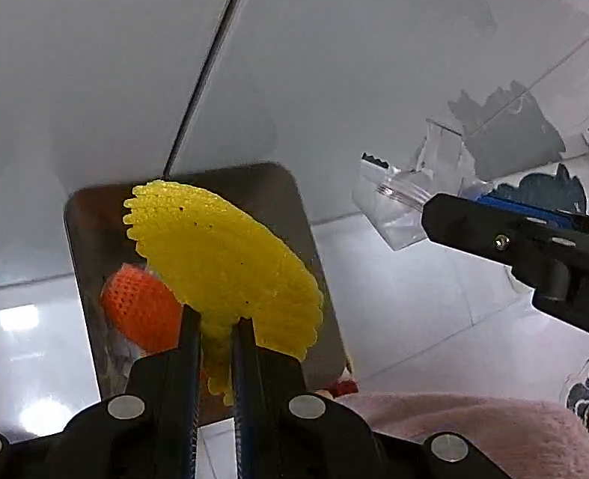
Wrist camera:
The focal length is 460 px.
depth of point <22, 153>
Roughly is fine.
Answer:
It's roughly 24 centimeters from the lens.
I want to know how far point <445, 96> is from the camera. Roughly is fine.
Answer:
Its depth is about 39 centimeters.
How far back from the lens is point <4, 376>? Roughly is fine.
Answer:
Around 52 centimeters.
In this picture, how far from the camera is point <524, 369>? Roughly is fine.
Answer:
Maybe 94 centimeters.
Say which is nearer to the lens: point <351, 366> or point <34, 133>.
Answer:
That's point <34, 133>.
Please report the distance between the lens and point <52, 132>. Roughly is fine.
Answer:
Approximately 23 centimeters.
